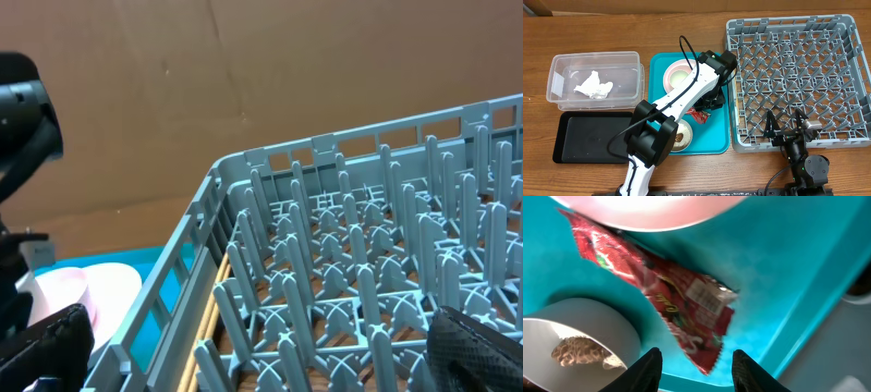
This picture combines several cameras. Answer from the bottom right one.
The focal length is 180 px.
Needed: the hand-frame displacement taking the fingertips to the teal tray at pixel (779,267). Report lengths in cm. Answer: right: 6.2; up: 3.2; forward: 5.8
Which is nearer to the fingers' tips: the crinkled red wrapper at pixel (670,294) or the grey bowl at pixel (583,324)? Answer: crinkled red wrapper
Quick check: fingertips to the pale pink plate at pixel (659,209), along the approach axis, how far, in cm? Leave out the unit. Answer: 4.8
Gripper needs to face the pale pink plate at pixel (659,209). What's the shift across and up/down, in cm? Answer: left: 2.2; up: 7.2
